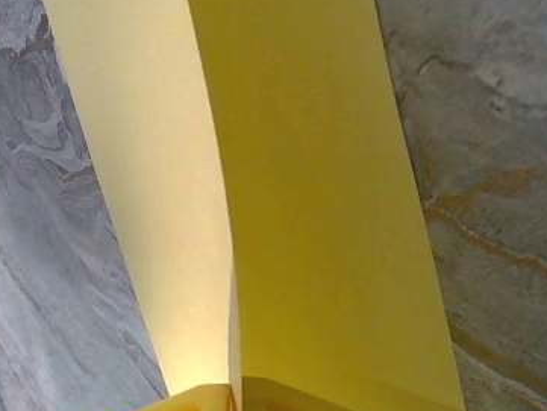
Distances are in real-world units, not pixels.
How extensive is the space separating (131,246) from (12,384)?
0.434 m

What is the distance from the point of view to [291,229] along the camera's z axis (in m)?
0.083

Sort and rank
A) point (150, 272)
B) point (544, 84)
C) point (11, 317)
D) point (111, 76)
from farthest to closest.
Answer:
point (11, 317) → point (150, 272) → point (111, 76) → point (544, 84)

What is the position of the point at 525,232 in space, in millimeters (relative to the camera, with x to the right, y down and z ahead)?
(29, 3, 70)

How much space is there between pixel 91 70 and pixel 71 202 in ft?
0.228

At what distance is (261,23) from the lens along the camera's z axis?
0.247 feet

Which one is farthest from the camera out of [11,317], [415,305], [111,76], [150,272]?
[11,317]

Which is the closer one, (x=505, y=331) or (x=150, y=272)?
(x=505, y=331)

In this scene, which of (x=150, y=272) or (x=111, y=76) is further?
(x=150, y=272)

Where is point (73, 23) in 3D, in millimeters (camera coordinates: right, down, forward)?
(-48, -44, 138)

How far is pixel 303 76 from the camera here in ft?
0.250

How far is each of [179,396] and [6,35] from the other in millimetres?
152

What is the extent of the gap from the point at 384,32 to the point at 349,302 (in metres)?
0.037

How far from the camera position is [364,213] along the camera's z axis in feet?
0.263

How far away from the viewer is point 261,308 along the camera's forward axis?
88mm

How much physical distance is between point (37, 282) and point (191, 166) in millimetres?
203

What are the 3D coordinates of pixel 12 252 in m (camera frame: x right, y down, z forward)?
(-0.138, 0.025, 0.303)

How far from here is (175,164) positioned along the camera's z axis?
0.119m

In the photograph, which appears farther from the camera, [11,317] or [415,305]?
[11,317]

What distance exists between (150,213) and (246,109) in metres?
0.068

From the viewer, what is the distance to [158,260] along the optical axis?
14.8cm

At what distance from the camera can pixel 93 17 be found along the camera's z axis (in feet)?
0.412

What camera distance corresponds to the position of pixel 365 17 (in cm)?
7.3
